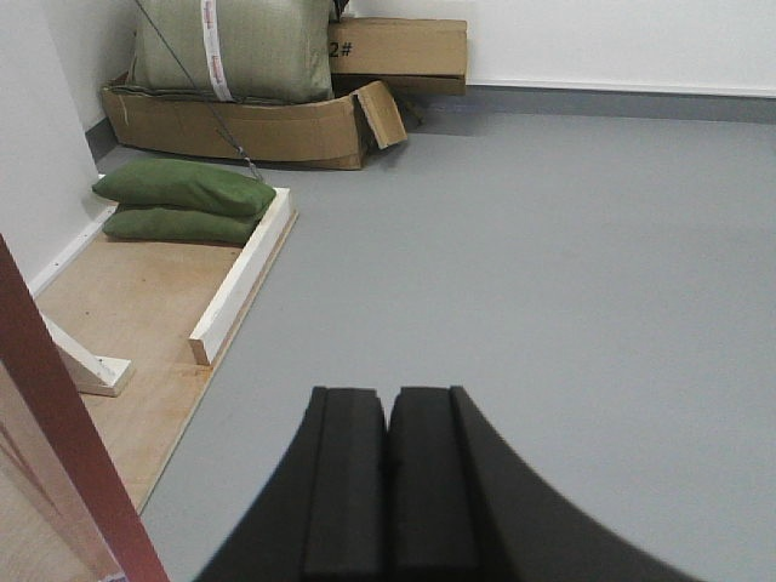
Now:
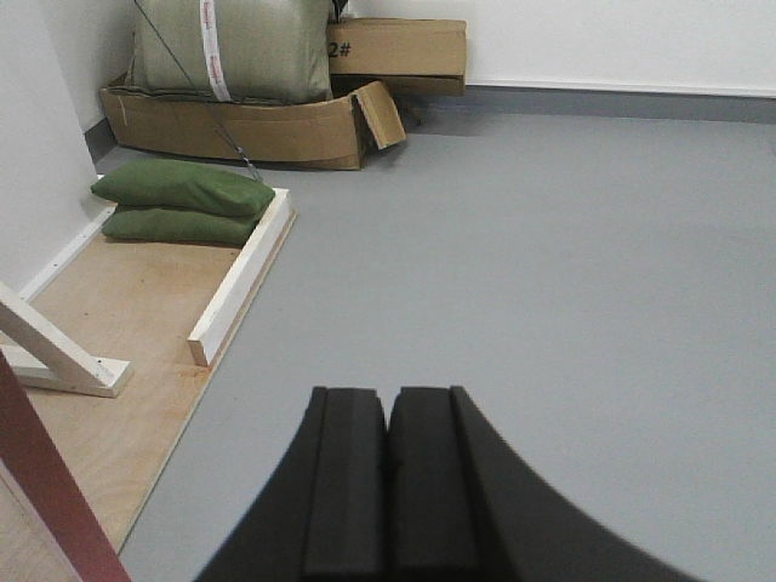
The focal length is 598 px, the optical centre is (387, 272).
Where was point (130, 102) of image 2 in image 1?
[131, 101]
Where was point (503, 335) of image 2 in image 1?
[504, 335]
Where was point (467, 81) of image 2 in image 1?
[468, 81]
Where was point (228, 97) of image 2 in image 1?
[229, 97]
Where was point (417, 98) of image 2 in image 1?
[418, 98]
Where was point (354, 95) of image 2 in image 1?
[355, 94]
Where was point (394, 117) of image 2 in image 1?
[395, 116]
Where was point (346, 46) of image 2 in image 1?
[347, 46]
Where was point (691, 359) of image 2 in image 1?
[692, 359]
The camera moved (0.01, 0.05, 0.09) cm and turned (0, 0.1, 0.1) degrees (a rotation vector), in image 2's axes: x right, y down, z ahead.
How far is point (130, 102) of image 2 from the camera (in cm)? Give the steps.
Match in image 1: (131, 101)
Lens distortion: small
Corrected for the turn = (131, 101) rotated by (0, -0.1, -0.1) degrees = (129, 101)
Disparity in x = 129 - 130 = -1 px, too small to triangulate
Depth by eye: about 202.6 cm
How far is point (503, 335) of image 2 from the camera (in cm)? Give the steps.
Match in image 1: (504, 335)
Lens distortion: small
Corrected for the turn = (504, 335) rotated by (0, -0.1, -0.1) degrees = (503, 335)
Disparity in x = 503 - 503 = 0 px, too small to triangulate
Depth by eye: about 141.7 cm
